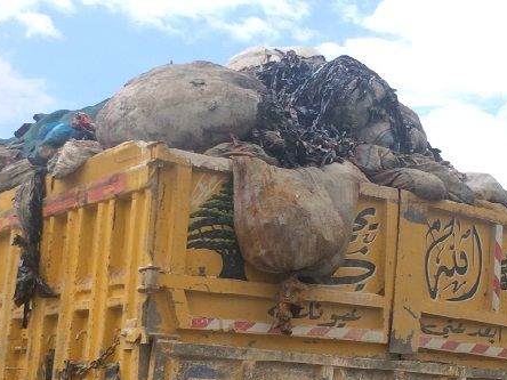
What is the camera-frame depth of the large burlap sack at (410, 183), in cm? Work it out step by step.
Opposite edges: (375, 172), (447, 195)
Actual size across the view ≈ 38.0 cm
Size in pixels = sqrt((447 - 375)^2 + (195 - 172)^2) = 76 px
Focal length ≈ 920 px
Depth = focal length * actual size / size in pixels = 920 * 38.0 / 76 = 460.0 cm
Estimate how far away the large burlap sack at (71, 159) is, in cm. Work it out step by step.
Opposite edges: (50, 175), (96, 141)
Actual size across the view ≈ 27.9 cm
Size in pixels = sqrt((96 - 50)^2 + (175 - 141)^2) = 57 px
Depth = focal length * actual size / size in pixels = 920 * 27.9 / 57 = 450.3 cm
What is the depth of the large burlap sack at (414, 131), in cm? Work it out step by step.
Opposite edges: (406, 105), (420, 153)
Actual size across the view ≈ 31.9 cm
Size in pixels = sqrt((420 - 406)^2 + (153 - 105)^2) = 50 px
Depth = focal length * actual size / size in pixels = 920 * 31.9 / 50 = 587.0 cm
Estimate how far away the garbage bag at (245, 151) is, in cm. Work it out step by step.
Opposite edges: (204, 152), (278, 162)
Actual size across the view ≈ 35.0 cm
Size in pixels = sqrt((278 - 204)^2 + (162 - 152)^2) = 75 px
Depth = focal length * actual size / size in pixels = 920 * 35.0 / 75 = 429.3 cm
